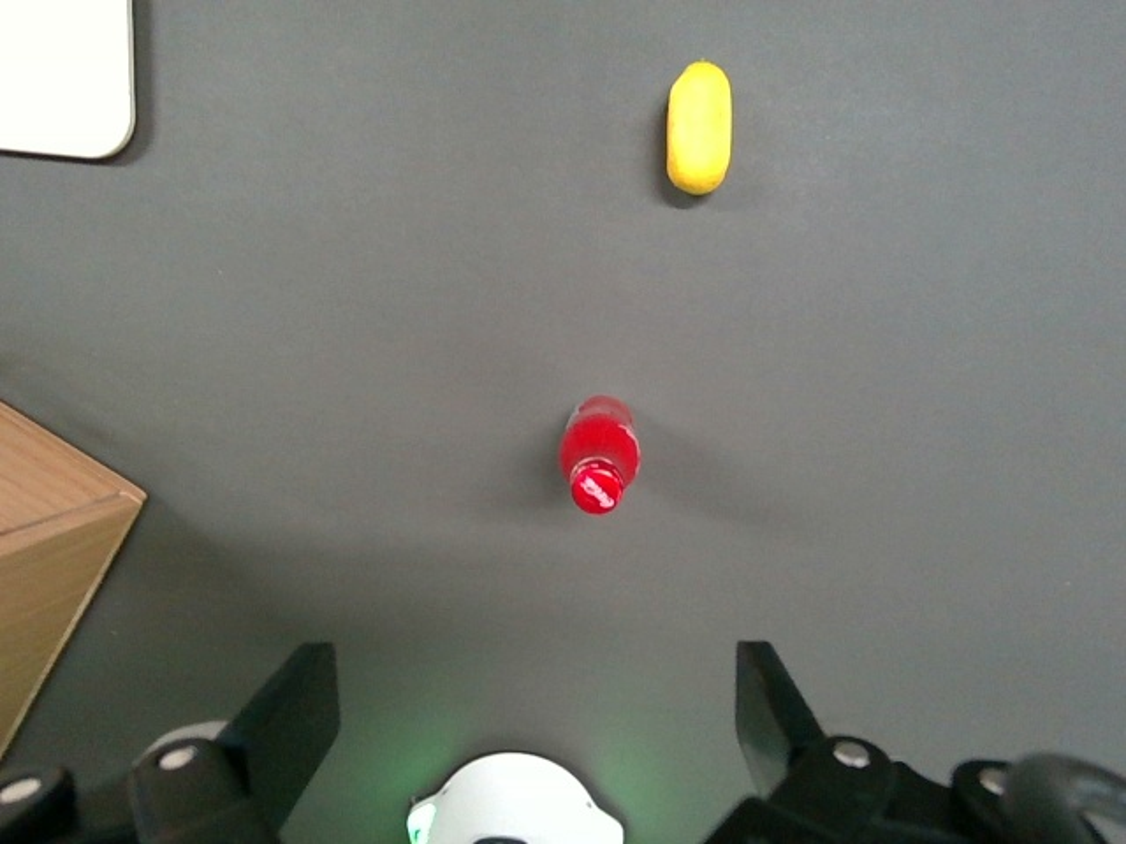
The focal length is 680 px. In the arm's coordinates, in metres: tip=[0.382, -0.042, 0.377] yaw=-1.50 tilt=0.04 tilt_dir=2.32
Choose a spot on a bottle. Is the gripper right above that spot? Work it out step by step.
Bottle: pixel (600, 452)
Spot straight below the gripper: (571, 444)
Gap right in the picture ≈ 0.017 m
Gap up in the picture ≈ -0.002 m
Picture right, in the arm's axes = (cos(yaw), sin(yaw)) = (cos(-1.50), sin(-1.50)) = (0.071, -0.997)
Picture up, in the arm's axes = (-sin(yaw), cos(yaw)) = (0.997, 0.071)
Move = gap right * picture right + gap up * picture up = 0.017 * (0.071, -0.997) + (-0.002) * (0.997, 0.071) = (-0.001, -0.017) m
New position = tip + move = (0.382, -0.042) + (-0.001, -0.017) = (0.381, -0.059) m
Distance to move = sqrt((-0.001)^2 + (-0.017)^2) = 0.017 m
Lined up (within 0.02 m)? 0.017 < 0.02, so yes
